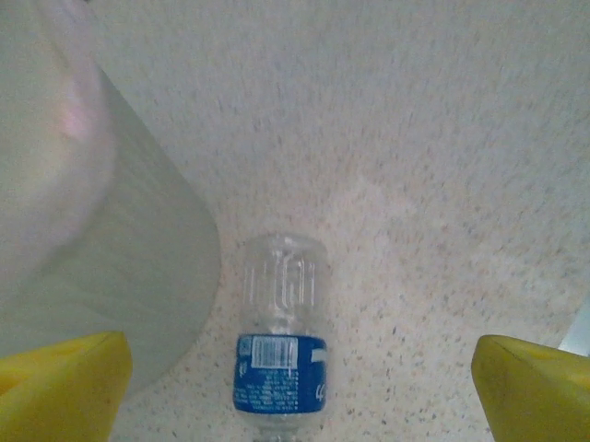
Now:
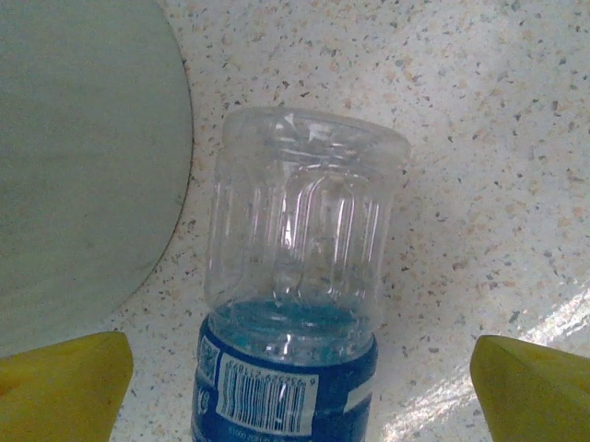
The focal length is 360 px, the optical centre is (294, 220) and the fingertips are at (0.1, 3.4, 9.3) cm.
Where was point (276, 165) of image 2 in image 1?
[273, 253]
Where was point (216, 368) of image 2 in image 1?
[250, 345]
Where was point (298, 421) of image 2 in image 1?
[290, 360]
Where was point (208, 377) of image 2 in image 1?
[246, 351]
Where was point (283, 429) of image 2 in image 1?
[284, 365]
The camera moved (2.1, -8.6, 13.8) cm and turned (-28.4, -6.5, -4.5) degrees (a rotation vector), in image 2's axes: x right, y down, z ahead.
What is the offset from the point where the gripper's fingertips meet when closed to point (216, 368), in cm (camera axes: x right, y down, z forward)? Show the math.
Match in image 1: (250, 345)
Lens distortion: small
Without the rotation = (250, 345) rotated by (28.4, 6.5, 4.5) degrees = (291, 159)
Parallax in y = 159 - 368 = -209 px
Pixels from centre = 159 - 220 = -61 px
Depth = (focal length * move down - pixels from centre * move ahead) / parallax = (360 * (-8.6) - (-61) * 13.8) / (-209) = (-3096 - (-841.8)) / (-209) = -2254.2 / (-209) = 10.8 cm
Right of the camera = (x - centre x) * depth / focal length = (216 - 294) * 10.8 / 360 = -2.3 cm
Down from the camera = (y - centre y) * depth / focal length = (368 - 220) * 10.8 / 360 = 4.4 cm
From the fingertips = (right, down, depth) - fingertips = (-2.3, 4.4, 10.8) - (0.1, 3.4, 9.3) = (-2.4, 1.0, 1.5) cm
Between the fingers? maybe
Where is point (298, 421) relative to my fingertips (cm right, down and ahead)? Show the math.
Match in image 1: (290, 360)
Lens distortion: small
Without the rotation = (290, 360) rotated by (28.4, 6.5, 4.5) degrees = (327, 176)
Parallax in y = 176 - 421 = -245 px
Pixels from centre = 176 - 220 = -44 px
Depth = (focal length * move down - pixels from centre * move ahead) / parallax = (360 * (-8.6) - (-44) * 13.8) / (-245) = (-3096 - (-607.2)) / (-245) = -2488.8 / (-245) = 10.2 cm
Right of the camera = (x - centre x) * depth / focal length = (298 - 294) * 10.2 / 360 = 0.1 cm
Down from the camera = (y - centre y) * depth / focal length = (421 - 220) * 10.2 / 360 = 5.7 cm
From the fingertips = (right, down, depth) - fingertips = (0.1, 5.7, 10.2) - (0.1, 3.4, 9.3) = (0.0, 2.3, 0.9) cm
Between the fingers? no
